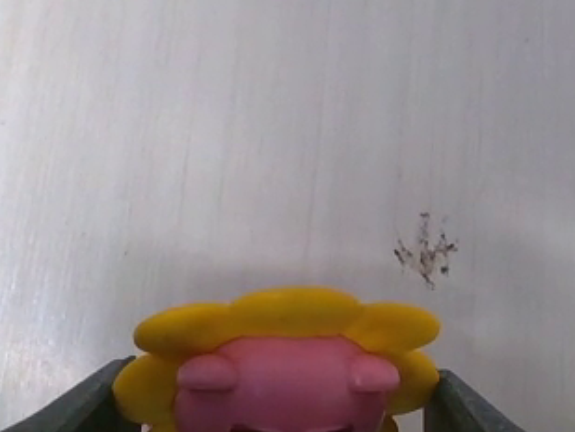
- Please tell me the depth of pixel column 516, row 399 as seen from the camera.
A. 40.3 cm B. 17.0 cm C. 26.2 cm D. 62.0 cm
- B. 17.0 cm
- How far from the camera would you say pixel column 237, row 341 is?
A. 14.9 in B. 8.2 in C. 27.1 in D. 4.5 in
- D. 4.5 in
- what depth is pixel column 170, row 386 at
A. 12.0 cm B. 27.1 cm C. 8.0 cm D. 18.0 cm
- A. 12.0 cm
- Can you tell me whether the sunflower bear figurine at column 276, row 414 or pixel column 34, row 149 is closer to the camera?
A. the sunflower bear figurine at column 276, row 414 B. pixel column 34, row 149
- A. the sunflower bear figurine at column 276, row 414
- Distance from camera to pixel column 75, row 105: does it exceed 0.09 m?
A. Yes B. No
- A. Yes
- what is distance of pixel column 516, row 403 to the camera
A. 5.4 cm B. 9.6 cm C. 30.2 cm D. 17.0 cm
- D. 17.0 cm
